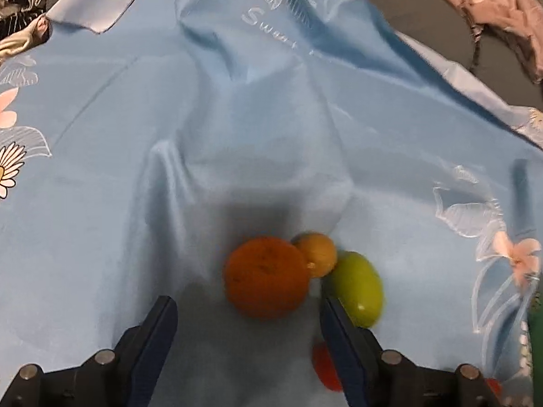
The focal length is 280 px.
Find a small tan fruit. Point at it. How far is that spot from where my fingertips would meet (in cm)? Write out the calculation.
Where the fingertips would meet: at (252, 303), depth: about 13.1 cm
Small tan fruit: at (317, 254), depth: about 14.5 cm
Forward = object depth - fingertip depth = 14.5 - 13.1 = 1.4 cm
Right of the fingertips: about 3.4 cm
Down from the fingertips: about -2.2 cm
Total distance = sqrt(forward^2 + right^2 + down^2) = sqrt(1.4^2 + 3.4^2 + (-2.2)^2) = 4.3 cm
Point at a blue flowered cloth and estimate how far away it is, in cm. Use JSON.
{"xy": [252, 114], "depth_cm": 20.2}
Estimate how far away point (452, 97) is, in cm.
35.3
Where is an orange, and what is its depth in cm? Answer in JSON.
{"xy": [266, 277], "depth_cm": 12.4}
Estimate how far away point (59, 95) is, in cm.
19.8
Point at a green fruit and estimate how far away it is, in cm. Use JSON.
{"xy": [358, 288], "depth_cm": 13.4}
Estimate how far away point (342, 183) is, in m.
0.162
